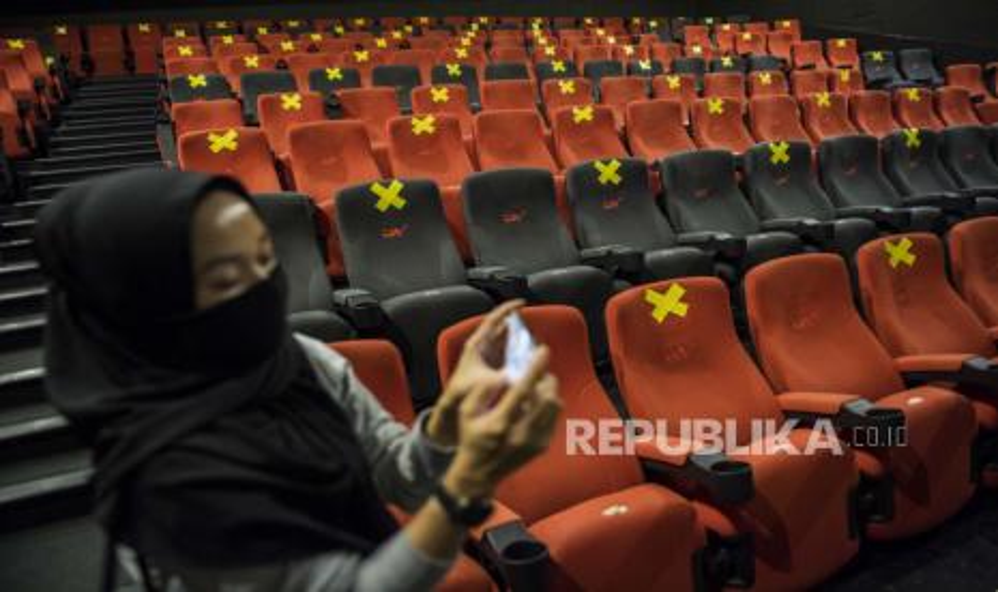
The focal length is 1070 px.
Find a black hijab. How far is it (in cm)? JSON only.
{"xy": [192, 389], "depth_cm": 134.9}
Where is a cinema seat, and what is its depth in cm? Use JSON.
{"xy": [861, 367], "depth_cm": 278.8}
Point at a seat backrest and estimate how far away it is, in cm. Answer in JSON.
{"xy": [576, 404], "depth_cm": 237.9}
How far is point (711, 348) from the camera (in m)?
2.61
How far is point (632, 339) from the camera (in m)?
2.47
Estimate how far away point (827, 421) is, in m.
2.44
